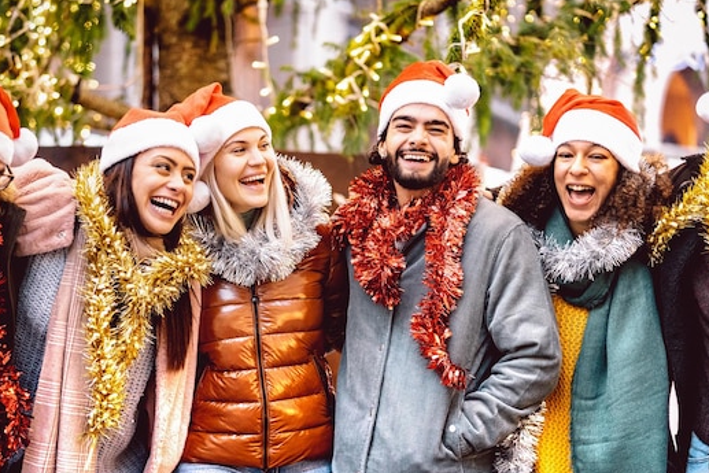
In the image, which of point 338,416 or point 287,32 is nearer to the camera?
point 338,416

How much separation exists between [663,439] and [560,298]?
1.72ft

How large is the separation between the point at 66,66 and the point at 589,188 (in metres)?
3.16

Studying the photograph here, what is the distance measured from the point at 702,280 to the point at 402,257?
0.93 m

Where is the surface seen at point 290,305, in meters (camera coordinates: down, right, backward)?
(0.22, -0.21, -2.64)

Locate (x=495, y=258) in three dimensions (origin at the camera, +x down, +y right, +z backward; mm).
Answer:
(67, 431, -2517)

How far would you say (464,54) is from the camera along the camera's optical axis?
315 cm

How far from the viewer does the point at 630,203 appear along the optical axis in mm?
2584

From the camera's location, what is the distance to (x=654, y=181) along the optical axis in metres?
2.66

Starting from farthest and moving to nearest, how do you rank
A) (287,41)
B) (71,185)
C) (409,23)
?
(287,41), (409,23), (71,185)

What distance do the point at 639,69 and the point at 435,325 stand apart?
2.56 meters

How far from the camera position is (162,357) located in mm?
2535

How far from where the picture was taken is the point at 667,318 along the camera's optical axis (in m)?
2.57

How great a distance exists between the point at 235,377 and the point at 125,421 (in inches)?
14.1

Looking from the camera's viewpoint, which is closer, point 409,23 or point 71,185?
point 71,185

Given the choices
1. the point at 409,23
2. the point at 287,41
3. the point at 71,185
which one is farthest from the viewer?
the point at 287,41

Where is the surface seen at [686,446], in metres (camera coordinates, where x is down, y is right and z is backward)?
(0.67, 1.06, -2.65)

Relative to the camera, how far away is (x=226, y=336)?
258 cm

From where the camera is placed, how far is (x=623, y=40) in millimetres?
4794

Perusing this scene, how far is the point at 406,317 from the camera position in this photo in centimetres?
258

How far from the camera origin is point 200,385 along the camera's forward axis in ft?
8.55

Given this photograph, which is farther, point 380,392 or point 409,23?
point 409,23

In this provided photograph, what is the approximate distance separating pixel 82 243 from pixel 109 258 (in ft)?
0.38
